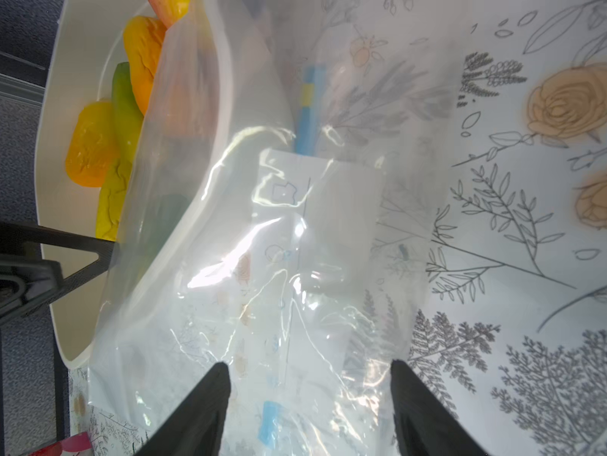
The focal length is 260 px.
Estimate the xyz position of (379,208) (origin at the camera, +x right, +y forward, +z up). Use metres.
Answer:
(0.045, 0.149, 0.011)

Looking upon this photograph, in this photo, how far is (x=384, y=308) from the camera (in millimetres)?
147

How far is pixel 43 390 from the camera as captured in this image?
1.777 feet

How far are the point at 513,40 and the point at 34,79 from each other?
0.834 m

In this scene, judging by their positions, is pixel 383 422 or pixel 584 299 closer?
pixel 584 299

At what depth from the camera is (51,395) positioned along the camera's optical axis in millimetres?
550

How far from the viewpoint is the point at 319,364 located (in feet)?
0.567

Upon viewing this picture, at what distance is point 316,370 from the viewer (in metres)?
0.174

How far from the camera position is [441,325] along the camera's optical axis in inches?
5.11

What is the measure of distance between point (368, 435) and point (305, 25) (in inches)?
9.95

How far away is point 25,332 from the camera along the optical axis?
529 millimetres

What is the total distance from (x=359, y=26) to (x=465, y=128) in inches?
3.49

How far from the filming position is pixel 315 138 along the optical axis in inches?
6.83

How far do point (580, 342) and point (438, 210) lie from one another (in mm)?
72

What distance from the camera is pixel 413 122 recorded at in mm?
138

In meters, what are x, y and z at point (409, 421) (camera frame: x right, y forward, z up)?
(0.033, 0.077, -0.055)

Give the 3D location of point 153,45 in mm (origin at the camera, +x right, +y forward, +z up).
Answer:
(-122, 209, 138)

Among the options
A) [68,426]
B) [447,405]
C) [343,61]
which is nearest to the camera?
[447,405]

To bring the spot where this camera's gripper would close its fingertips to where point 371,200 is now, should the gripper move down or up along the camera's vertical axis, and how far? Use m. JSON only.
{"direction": "up", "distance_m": 0.066}

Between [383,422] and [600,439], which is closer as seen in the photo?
[600,439]

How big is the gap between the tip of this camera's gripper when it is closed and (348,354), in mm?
75

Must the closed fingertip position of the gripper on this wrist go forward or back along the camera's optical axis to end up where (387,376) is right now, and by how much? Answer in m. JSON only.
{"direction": "forward", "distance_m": 0.051}

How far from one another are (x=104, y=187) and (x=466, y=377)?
0.358 meters

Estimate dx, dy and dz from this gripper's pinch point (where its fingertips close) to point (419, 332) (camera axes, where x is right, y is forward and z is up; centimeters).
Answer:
(6.1, 4.1, -0.1)

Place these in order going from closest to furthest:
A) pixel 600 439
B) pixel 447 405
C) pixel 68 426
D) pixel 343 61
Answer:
pixel 600 439, pixel 447 405, pixel 343 61, pixel 68 426

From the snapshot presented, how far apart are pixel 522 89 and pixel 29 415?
0.879 m

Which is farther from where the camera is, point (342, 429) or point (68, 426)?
point (68, 426)
